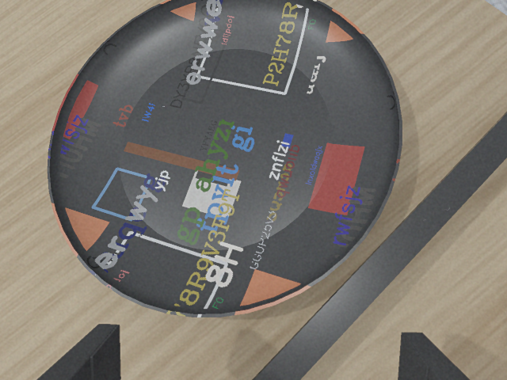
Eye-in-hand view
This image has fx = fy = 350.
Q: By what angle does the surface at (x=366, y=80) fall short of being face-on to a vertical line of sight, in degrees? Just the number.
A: 30
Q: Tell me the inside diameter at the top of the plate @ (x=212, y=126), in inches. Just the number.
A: 6.2
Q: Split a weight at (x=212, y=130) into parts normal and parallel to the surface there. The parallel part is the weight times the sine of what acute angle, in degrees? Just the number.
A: 0
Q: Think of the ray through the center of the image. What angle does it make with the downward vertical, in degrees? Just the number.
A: 20
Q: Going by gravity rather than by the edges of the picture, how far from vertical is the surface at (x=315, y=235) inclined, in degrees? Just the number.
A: 70
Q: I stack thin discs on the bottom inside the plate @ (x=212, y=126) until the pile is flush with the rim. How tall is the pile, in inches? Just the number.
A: 0.6
